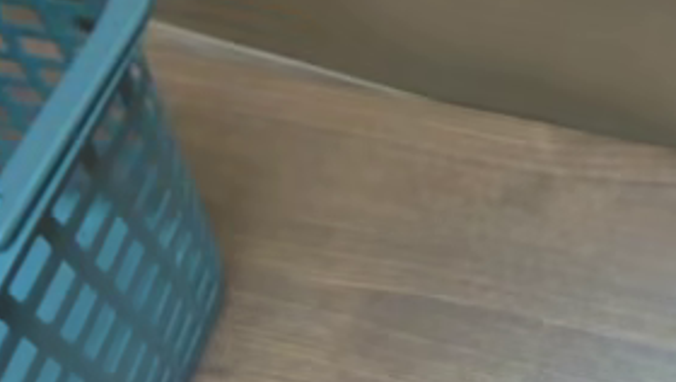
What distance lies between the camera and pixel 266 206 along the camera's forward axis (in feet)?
2.042

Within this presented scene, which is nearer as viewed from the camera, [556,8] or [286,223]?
[556,8]

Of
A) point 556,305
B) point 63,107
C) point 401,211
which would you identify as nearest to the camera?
point 63,107

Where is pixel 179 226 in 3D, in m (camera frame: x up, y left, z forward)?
(-0.021, 0.087, 0.467)

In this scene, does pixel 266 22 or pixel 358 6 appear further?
pixel 266 22

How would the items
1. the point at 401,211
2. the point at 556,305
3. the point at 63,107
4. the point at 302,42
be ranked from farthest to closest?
the point at 302,42 > the point at 401,211 > the point at 556,305 > the point at 63,107

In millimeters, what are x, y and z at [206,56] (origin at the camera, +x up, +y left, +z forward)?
(113, 109, 716)

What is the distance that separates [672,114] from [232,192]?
13.48 inches

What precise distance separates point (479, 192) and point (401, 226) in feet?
0.213

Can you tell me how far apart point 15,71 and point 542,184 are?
357 mm

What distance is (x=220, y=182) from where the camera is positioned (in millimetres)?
641

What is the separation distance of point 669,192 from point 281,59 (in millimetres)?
343

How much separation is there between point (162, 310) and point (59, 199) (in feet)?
0.456

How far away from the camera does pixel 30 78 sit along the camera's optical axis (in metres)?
0.498

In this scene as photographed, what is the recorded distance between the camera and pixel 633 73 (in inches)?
21.76

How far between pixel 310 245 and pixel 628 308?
0.781ft

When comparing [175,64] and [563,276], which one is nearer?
[563,276]

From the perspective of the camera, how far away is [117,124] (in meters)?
0.373

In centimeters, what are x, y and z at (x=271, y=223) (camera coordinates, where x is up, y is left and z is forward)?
(-2.6, 4.8, 61.3)

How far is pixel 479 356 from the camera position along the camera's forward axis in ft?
1.723

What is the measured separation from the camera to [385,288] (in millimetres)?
566

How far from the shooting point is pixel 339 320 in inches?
22.01

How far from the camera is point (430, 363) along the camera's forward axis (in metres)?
0.529
